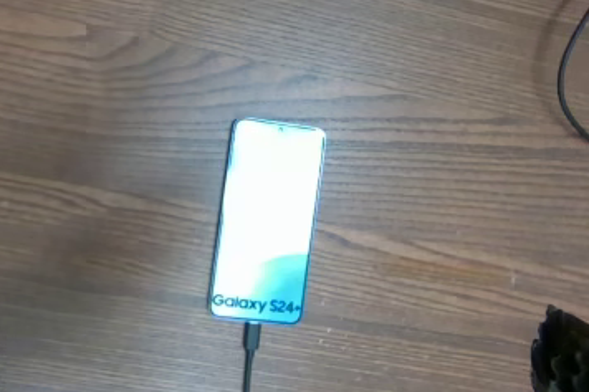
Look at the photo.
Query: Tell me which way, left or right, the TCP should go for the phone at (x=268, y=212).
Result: Right
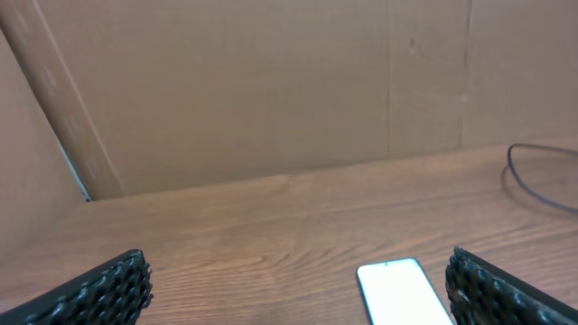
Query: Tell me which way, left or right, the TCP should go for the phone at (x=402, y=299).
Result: Right
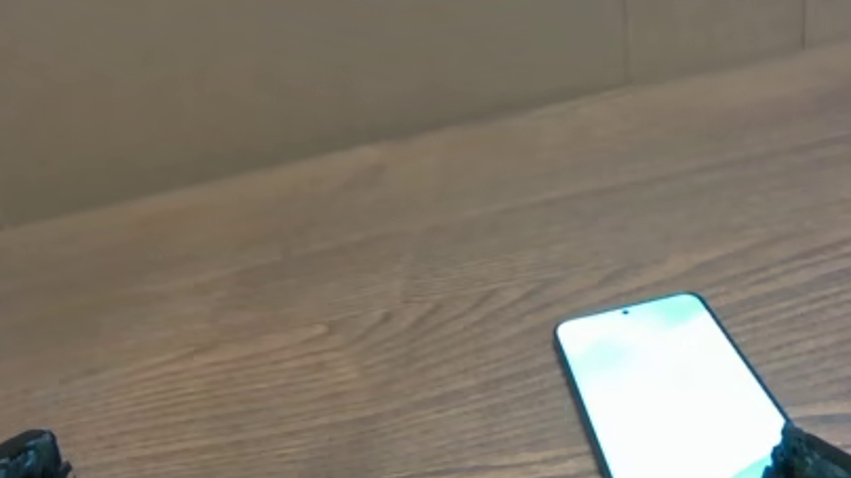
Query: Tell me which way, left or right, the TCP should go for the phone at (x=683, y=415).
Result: Right
